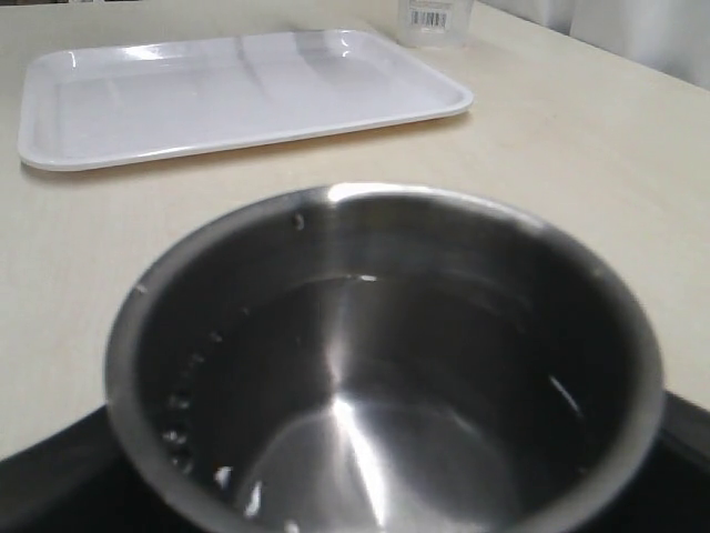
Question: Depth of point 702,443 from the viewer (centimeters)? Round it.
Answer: 7 centimeters.

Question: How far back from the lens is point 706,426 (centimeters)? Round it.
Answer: Maybe 7 centimeters.

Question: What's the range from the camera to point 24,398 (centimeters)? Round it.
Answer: Approximately 16 centimeters.

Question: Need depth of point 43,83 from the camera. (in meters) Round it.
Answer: That's 0.36 meters.

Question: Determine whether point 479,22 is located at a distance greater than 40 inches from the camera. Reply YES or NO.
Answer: NO.

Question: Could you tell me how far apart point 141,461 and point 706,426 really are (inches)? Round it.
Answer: About 3 inches apart.

